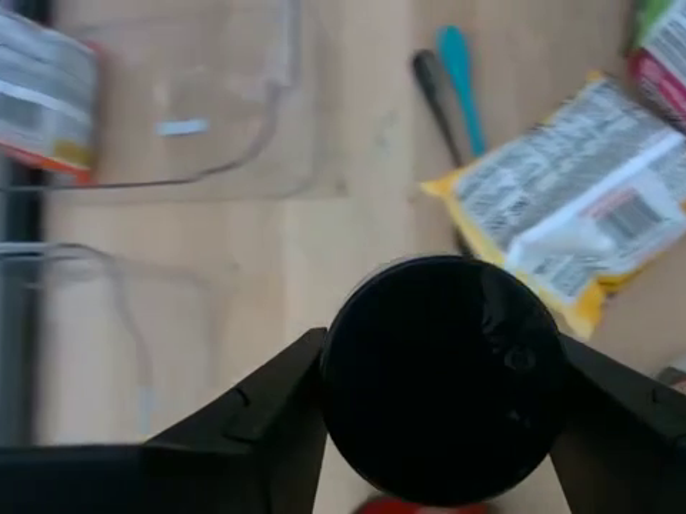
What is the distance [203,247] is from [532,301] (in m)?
0.304

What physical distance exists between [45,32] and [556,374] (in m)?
0.389

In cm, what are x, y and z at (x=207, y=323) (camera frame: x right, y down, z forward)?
(-9.7, 4.8, 34.5)

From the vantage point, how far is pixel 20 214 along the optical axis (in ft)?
1.244

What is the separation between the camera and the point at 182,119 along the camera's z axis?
364 millimetres

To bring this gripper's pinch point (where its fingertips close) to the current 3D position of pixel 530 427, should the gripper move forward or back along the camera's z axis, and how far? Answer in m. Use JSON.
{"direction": "back", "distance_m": 0.028}

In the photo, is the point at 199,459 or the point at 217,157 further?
the point at 217,157

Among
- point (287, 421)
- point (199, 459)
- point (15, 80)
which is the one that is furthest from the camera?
point (15, 80)

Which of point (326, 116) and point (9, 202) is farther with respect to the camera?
point (9, 202)

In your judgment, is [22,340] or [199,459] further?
[22,340]

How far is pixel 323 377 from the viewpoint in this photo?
8.5 cm

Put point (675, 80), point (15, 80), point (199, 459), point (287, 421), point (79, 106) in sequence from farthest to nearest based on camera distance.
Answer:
point (79, 106), point (15, 80), point (675, 80), point (287, 421), point (199, 459)

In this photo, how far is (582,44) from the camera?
0.291 metres

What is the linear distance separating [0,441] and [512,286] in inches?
17.03

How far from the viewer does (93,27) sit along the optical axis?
391mm

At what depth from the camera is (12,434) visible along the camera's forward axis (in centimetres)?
37.1

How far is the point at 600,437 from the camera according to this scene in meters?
0.070

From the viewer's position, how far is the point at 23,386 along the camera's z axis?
14.75 inches

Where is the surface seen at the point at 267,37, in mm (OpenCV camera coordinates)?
(-55, -164, 351)

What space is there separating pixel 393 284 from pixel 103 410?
0.354m

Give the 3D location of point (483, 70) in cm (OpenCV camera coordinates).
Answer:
(9.6, -12.7, 30.7)

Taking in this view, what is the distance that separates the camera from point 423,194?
31.1 centimetres

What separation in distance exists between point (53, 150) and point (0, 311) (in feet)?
0.442

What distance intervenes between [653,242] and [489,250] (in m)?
0.087

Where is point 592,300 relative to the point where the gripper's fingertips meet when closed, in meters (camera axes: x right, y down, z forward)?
(0.116, 0.004, 0.132)

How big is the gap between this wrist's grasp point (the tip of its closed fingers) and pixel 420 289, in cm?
3.0

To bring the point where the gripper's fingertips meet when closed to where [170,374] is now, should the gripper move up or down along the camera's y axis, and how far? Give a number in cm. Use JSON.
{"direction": "down", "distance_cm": 6.6}
